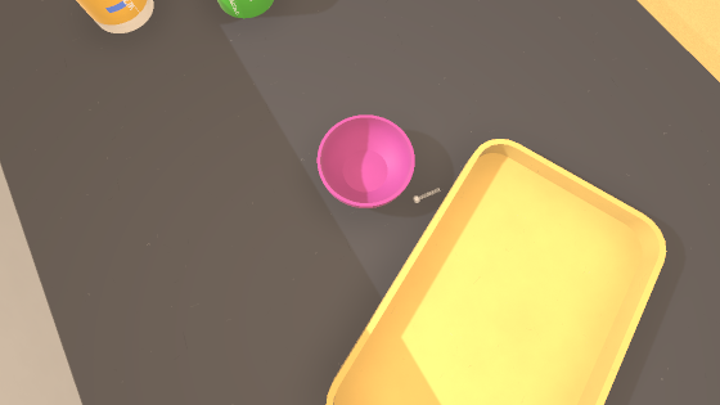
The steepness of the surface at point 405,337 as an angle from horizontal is 0 deg.
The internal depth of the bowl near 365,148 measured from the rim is 3.3 cm.
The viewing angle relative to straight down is 14 deg.
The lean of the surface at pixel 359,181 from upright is 90 deg.
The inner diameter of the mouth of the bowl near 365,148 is 8.5 cm.
